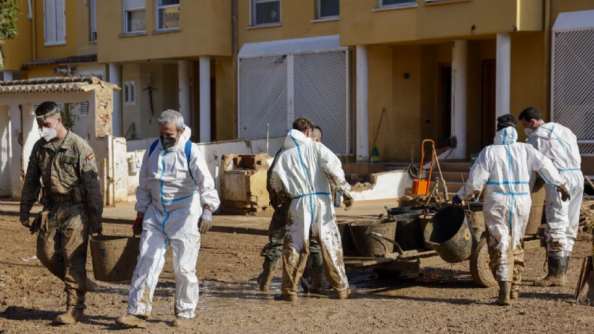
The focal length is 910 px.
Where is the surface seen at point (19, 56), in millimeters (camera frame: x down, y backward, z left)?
(-3717, -30594, 9338)

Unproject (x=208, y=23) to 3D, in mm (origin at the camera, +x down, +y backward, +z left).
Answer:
(-3872, -24578, 2400)

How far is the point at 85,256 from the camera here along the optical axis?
8141 millimetres

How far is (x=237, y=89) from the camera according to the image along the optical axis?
24812 millimetres

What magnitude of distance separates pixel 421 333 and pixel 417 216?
7.57 feet

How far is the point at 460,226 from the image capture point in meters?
9.52

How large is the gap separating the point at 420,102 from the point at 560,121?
4.10 m

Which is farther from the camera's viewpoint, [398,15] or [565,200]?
[398,15]

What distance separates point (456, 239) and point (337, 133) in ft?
44.9

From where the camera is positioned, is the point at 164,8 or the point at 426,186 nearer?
the point at 426,186

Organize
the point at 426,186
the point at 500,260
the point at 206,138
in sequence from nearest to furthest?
the point at 500,260 → the point at 426,186 → the point at 206,138

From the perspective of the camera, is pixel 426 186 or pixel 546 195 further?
pixel 426 186

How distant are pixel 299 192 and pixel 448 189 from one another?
10.2 metres

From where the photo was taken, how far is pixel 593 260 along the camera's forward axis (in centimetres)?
867

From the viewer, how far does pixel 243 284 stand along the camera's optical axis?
406 inches

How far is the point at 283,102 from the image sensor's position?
77.4 ft

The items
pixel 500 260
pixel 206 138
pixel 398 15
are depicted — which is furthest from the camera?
pixel 206 138

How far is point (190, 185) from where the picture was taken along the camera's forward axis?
7828mm

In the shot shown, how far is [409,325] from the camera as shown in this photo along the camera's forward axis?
26.1ft

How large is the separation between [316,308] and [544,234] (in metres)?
2.99

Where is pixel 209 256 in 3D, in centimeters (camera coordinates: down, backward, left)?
(123, -1246, 120)

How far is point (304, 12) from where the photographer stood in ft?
77.0

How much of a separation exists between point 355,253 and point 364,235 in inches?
11.9
